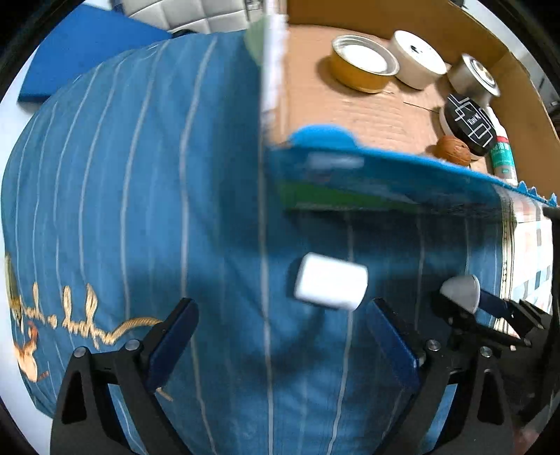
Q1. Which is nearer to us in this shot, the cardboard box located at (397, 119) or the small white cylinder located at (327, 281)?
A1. the small white cylinder

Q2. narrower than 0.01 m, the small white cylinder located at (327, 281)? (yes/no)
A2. no

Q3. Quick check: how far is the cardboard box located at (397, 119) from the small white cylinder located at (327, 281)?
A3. 6 in

